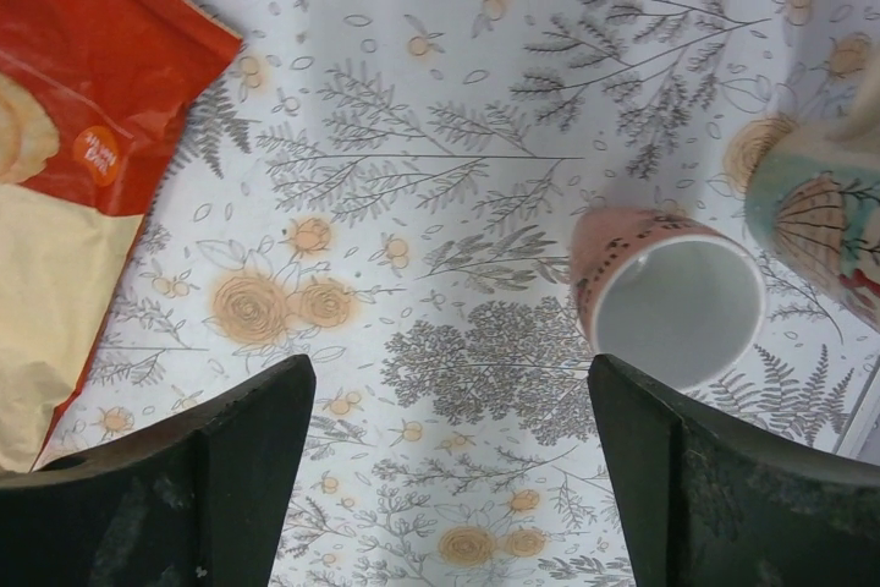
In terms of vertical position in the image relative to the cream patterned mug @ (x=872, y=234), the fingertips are further down.
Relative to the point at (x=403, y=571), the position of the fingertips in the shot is higher.
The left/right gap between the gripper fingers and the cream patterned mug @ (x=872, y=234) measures 14.9 cm to the right.
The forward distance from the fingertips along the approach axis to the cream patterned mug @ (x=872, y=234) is 5.5 cm.
